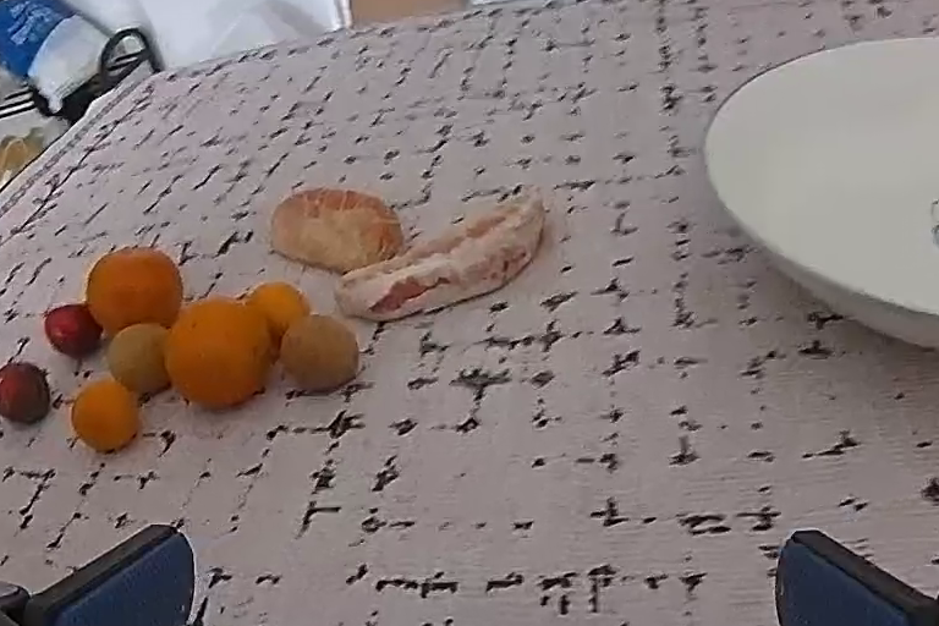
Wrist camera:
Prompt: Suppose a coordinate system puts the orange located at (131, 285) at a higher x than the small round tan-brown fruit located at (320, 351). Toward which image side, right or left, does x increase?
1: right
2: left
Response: 2

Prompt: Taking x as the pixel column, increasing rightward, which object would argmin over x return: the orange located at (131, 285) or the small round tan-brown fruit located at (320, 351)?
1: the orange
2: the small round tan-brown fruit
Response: 1

